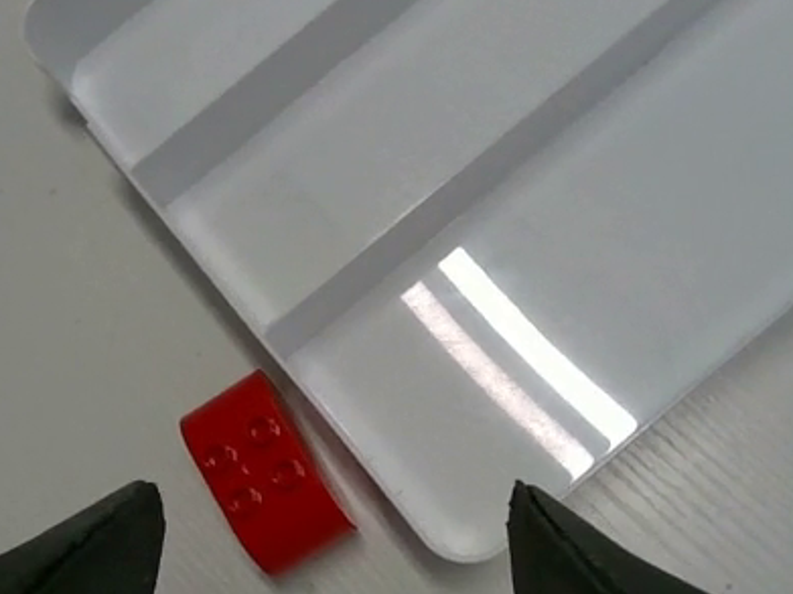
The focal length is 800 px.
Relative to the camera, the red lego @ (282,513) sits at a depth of 24.8 cm.
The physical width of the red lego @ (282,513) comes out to 3.3 cm.
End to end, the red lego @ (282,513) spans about 5.9 cm.
